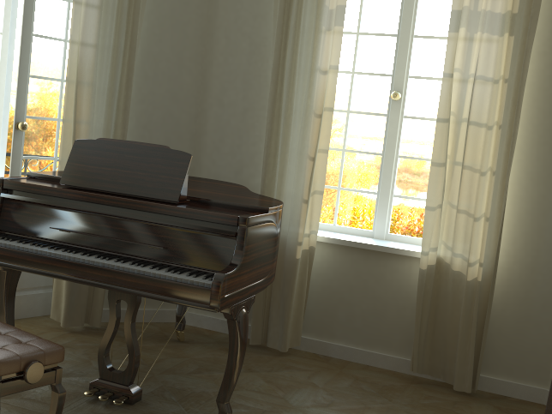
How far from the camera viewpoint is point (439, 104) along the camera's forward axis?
5042 millimetres

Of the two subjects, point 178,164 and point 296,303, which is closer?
point 178,164

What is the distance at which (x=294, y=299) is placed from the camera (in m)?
5.39

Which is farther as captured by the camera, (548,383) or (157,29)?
(157,29)

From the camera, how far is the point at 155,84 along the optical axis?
5.61 metres

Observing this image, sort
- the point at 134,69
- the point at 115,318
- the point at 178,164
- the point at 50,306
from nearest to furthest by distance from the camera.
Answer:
1. the point at 178,164
2. the point at 115,318
3. the point at 134,69
4. the point at 50,306

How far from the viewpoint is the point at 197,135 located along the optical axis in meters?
5.80

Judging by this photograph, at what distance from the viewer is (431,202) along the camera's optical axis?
509 centimetres

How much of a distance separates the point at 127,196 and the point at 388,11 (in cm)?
269

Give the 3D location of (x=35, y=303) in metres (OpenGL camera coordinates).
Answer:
(-1.79, -0.72, -5.57)

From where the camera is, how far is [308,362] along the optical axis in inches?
211

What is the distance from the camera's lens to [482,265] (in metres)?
4.99

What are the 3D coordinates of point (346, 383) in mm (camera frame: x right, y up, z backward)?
(454, -1143, -4999)

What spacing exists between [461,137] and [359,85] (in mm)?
991

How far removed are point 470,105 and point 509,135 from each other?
311 mm

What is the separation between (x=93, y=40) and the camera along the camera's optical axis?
5174 millimetres

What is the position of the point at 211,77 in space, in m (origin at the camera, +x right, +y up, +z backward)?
(-0.49, 0.98, -5.74)

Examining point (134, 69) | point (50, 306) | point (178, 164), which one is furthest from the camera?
point (50, 306)

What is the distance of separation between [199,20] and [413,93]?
5.51 ft

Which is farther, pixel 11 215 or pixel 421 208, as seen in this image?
pixel 421 208

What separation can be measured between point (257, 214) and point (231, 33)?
2352mm

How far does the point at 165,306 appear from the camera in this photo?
5.90m

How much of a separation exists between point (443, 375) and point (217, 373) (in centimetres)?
154
